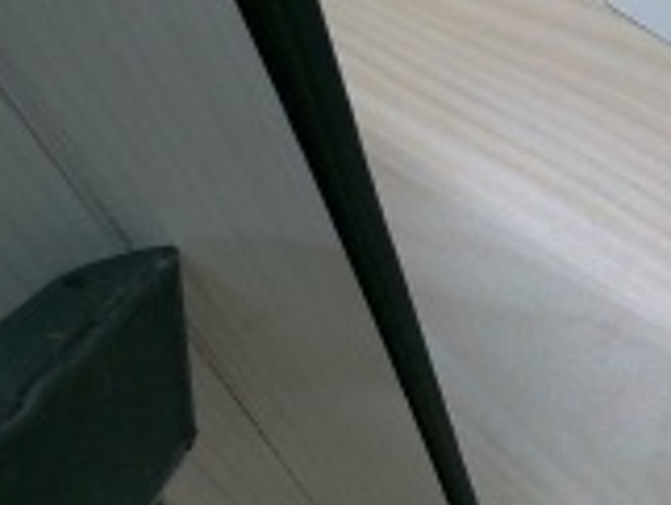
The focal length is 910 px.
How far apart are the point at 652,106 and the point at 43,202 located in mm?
224

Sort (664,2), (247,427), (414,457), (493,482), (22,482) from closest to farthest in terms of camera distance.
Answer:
(22,482)
(247,427)
(414,457)
(493,482)
(664,2)

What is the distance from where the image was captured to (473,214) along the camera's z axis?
0.850 feet

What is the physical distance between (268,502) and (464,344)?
0.109 metres

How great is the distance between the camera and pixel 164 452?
87 millimetres

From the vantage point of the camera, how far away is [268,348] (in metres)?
0.107

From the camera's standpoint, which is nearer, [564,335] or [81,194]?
[81,194]

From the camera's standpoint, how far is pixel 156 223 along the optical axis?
89 millimetres

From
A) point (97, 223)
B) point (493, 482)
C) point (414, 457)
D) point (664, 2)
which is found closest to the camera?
point (97, 223)

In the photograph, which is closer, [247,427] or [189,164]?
[189,164]

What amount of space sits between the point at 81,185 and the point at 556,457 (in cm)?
15.6

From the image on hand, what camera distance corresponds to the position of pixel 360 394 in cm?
12.4

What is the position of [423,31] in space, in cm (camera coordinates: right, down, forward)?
(3.1, -7.7, 31.2)

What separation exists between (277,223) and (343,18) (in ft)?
0.806

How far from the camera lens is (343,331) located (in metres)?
0.110

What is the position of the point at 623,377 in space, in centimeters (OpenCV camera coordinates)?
(7.1, 3.1, 21.7)

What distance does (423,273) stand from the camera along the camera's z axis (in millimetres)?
251

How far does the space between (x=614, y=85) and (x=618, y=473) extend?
0.129 metres

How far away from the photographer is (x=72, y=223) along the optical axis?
86 millimetres

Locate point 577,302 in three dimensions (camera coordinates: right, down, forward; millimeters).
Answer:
(64, 13, 233)

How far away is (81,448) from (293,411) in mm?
47

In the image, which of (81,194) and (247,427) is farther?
(247,427)

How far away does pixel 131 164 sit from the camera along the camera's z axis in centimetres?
8.4
